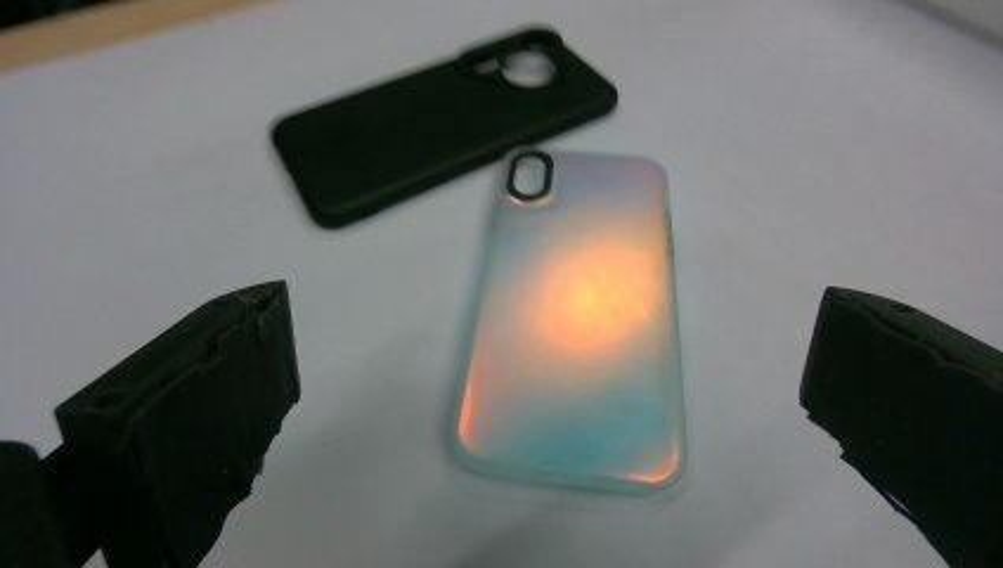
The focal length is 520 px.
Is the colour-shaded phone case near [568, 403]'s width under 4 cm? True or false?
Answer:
False.
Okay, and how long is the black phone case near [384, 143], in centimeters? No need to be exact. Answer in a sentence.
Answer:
Judging from the image, the black phone case near [384, 143] is about 16 cm long.
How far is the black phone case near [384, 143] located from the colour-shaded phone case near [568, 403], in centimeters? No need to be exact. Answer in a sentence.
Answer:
The distance separating the black phone case near [384, 143] and the colour-shaded phone case near [568, 403] is roughly 15 cm.
